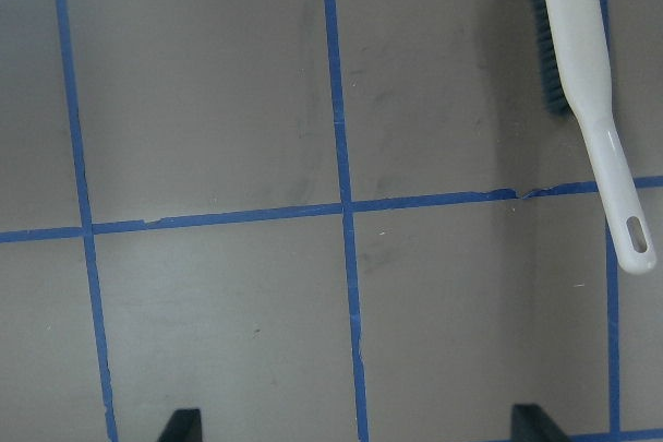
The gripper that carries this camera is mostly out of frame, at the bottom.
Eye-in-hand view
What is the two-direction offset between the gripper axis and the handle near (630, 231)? Right by 22.4cm / up by 4.0cm.
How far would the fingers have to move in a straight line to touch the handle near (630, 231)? ~31.7cm.
